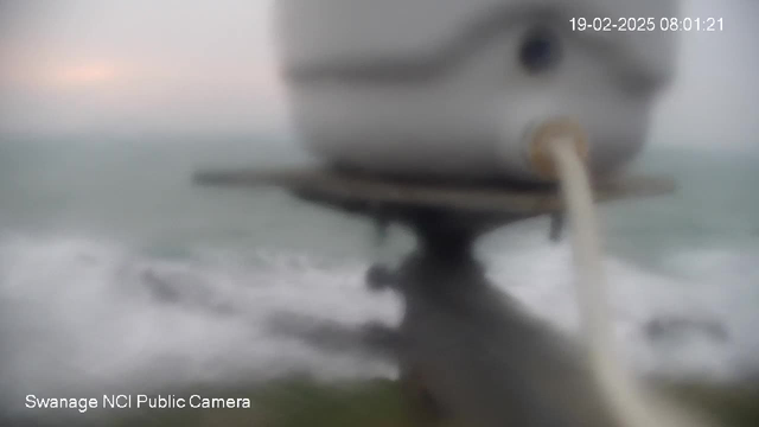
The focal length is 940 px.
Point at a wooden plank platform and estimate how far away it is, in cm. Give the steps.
Pixel: (425, 191)
Endpoints: (193, 180), (670, 191)
Apparent span = sqrt((670 - 193)**2 + (191 - 180)**2) = 477 px
Physical span ~ 28.0 cm
Distance from the camera = focal length * physical span / apparent span = 940 * 28.0 / 477 = 55.2 cm
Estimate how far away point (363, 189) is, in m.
0.56
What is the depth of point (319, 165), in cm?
57.8
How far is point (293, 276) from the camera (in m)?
0.59
